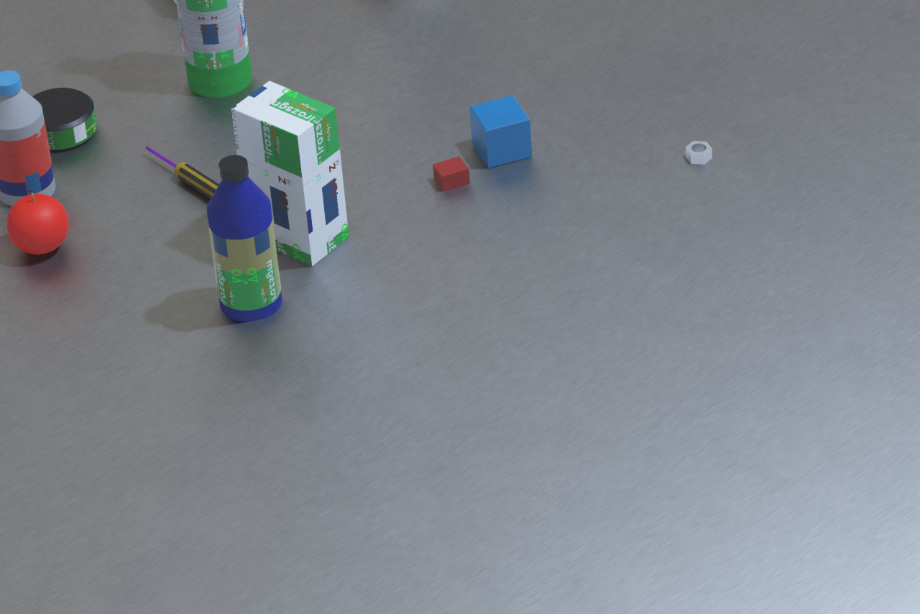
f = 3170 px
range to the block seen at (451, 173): 11.5 feet
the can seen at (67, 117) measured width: 0.2 feet
